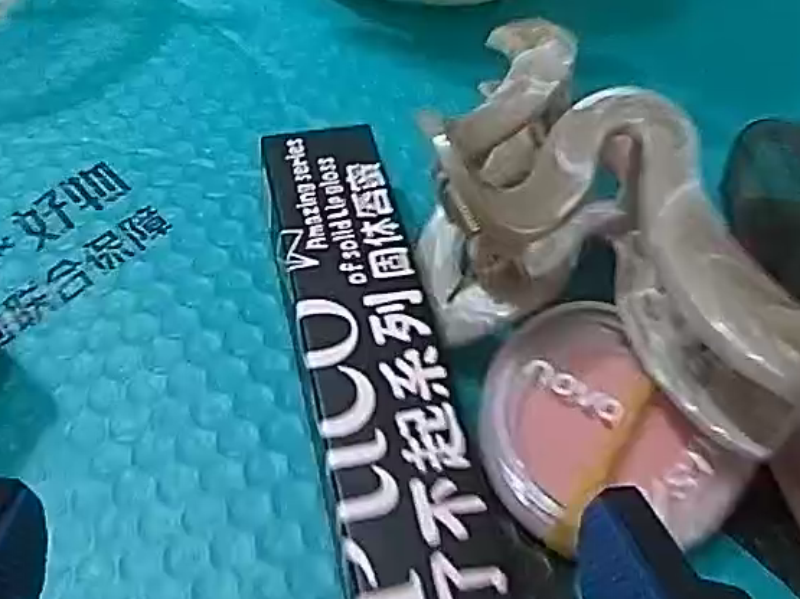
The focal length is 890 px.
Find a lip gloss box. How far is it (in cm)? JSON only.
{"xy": [415, 520], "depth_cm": 14.0}
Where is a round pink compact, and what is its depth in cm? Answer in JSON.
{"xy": [575, 416], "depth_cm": 15.8}
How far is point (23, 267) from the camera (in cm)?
20.5
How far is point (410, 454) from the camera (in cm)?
14.8
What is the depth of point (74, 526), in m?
0.163
